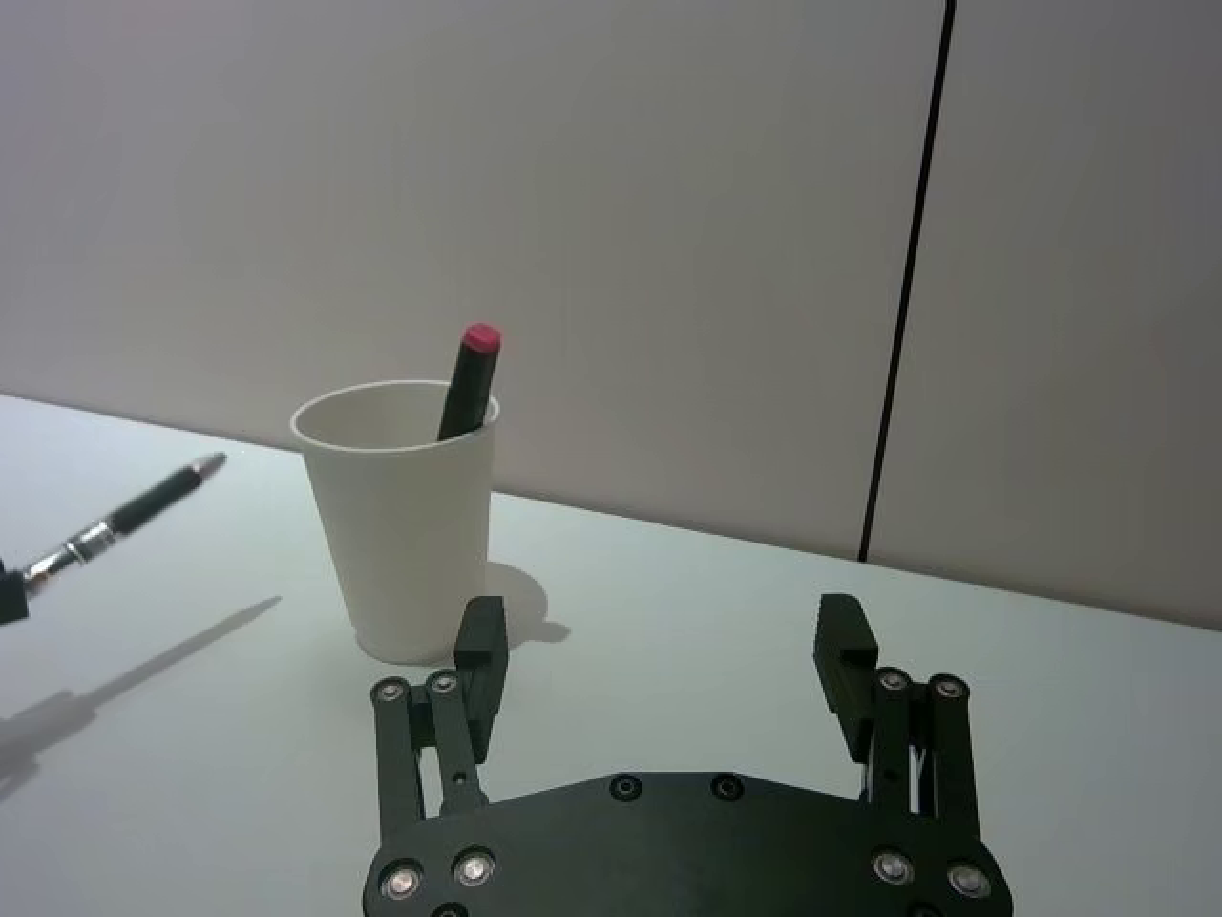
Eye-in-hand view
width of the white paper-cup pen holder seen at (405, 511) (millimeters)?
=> To grasp the white paper-cup pen holder seen at (405, 511), the gripper must open about 68 millimeters.
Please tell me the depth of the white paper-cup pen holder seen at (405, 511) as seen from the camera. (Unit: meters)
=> The range from the camera to the white paper-cup pen holder seen at (405, 511) is 0.298 meters.
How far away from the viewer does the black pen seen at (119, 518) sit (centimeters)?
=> From where the picture was taken, the black pen seen at (119, 518) is about 31.0 centimeters away.
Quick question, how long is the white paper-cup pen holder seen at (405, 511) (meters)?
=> The longest measurement of the white paper-cup pen holder seen at (405, 511) is around 0.130 meters.
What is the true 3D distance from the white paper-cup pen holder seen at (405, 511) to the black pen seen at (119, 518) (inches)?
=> Measured in 3D, the distance from the white paper-cup pen holder seen at (405, 511) to the black pen seen at (119, 518) is 4.9 inches.
